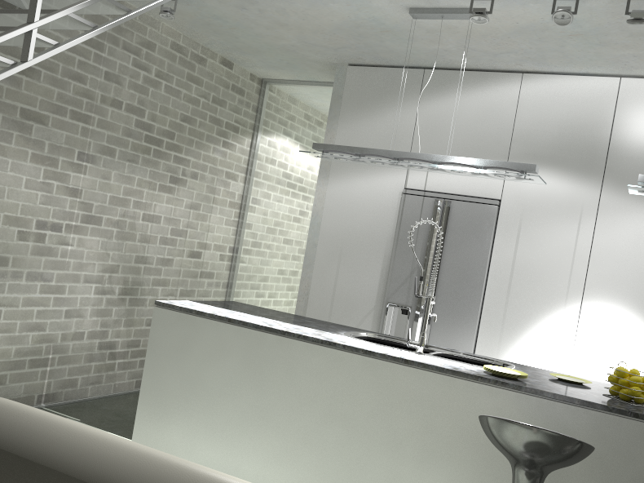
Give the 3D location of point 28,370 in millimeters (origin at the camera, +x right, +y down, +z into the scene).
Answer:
(-2035, 889, 4938)

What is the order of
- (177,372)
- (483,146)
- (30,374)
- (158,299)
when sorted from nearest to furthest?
(177,372) → (30,374) → (483,146) → (158,299)

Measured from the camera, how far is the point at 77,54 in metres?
4.94

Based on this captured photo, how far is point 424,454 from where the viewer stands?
11.7 ft

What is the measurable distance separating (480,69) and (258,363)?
2.98m

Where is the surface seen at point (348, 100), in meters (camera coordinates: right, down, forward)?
(0.22, -1.16, 5.99)

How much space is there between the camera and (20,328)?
4828 millimetres

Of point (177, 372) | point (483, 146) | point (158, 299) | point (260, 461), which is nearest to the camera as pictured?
point (260, 461)

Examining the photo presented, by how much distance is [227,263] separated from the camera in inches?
277

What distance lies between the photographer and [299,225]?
268 inches

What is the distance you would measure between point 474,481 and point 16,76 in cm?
359

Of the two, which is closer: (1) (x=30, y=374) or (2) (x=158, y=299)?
(1) (x=30, y=374)

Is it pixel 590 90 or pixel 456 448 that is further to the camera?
pixel 590 90

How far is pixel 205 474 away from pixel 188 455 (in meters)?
2.04

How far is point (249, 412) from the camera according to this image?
3994 mm

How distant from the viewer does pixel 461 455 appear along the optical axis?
11.4 ft

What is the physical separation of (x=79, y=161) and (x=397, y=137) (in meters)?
2.43

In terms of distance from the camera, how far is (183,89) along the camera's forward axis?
603 cm

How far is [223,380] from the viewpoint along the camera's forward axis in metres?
4.08

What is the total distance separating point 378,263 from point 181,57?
7.66 ft

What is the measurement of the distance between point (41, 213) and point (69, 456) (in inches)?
112

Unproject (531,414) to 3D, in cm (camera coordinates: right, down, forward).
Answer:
(97, 80, 337)
